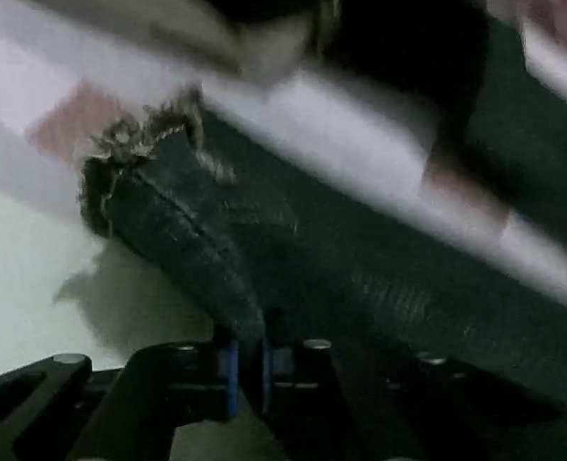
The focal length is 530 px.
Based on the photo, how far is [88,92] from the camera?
26.0cm

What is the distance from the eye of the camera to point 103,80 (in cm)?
26.7

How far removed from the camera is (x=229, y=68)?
303 millimetres

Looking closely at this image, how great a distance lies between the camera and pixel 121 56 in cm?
28.1

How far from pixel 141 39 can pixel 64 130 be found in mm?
86

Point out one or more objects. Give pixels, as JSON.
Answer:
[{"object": "dark jeans", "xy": [388, 270]}]

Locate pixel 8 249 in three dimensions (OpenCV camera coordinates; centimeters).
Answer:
(-11.2, 0.9, 19.5)

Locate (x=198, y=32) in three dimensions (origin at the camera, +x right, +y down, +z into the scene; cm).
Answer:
(-5.1, -12.2, 30.5)

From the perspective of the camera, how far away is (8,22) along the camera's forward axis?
0.27 meters

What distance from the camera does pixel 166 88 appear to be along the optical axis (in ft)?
0.91

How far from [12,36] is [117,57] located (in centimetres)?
6.7

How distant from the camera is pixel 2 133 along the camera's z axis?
22.8 centimetres

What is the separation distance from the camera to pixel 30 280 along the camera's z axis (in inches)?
7.57
